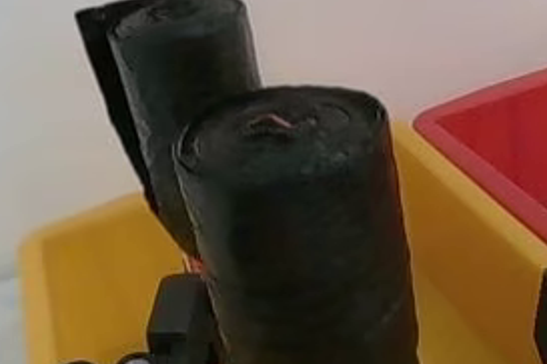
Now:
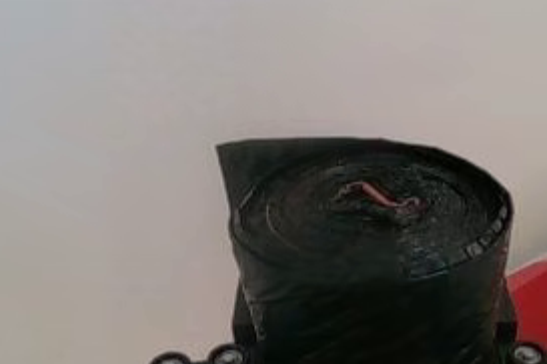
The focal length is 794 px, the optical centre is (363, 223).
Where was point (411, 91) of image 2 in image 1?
out of view
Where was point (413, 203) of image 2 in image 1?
moved
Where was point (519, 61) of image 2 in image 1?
out of view
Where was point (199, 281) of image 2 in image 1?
[334, 6]
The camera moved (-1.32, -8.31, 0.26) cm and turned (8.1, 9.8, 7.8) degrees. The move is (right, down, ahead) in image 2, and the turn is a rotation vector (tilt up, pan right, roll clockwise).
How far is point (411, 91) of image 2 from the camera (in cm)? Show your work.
In image 1: out of view, so can't triangulate
Estimated depth ≈ 49.3 cm
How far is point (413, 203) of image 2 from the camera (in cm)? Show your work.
In image 1: it moved, so can't triangulate
Estimated depth ≈ 14.4 cm
